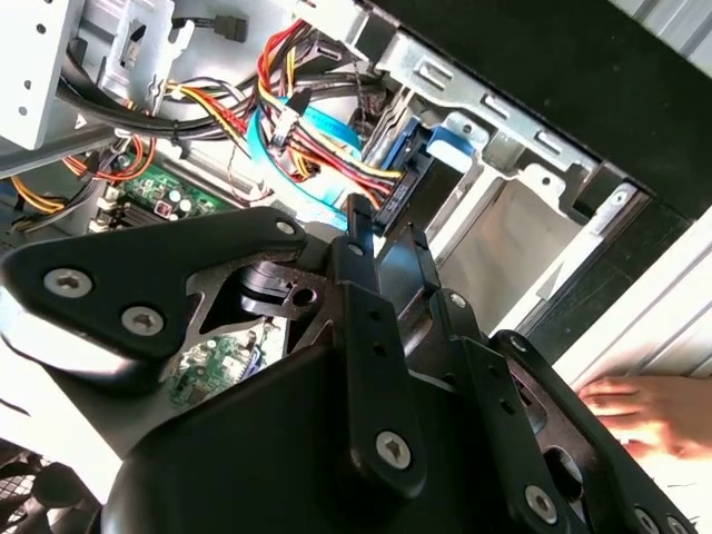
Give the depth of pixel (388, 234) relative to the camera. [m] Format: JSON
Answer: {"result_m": 0.175}
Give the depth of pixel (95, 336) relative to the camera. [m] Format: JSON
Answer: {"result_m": 0.065}
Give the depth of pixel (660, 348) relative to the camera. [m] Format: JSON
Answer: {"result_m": 0.376}
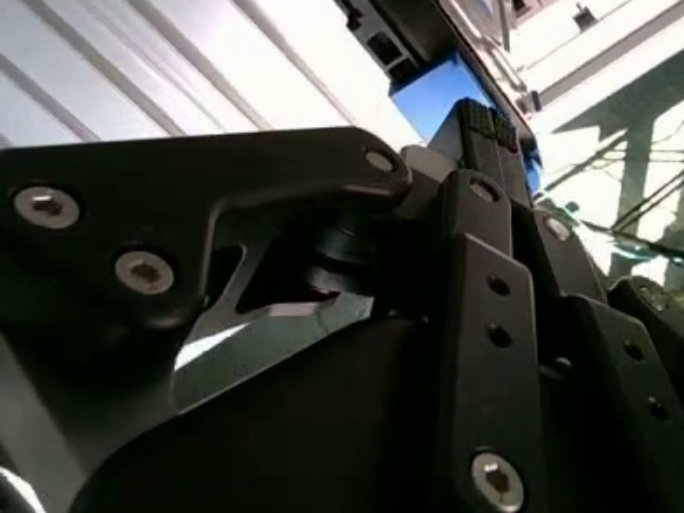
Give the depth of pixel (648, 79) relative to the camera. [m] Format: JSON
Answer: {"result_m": 1.157}
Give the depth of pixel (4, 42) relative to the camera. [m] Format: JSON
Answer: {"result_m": 0.349}
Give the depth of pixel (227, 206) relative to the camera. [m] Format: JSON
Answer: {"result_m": 0.091}
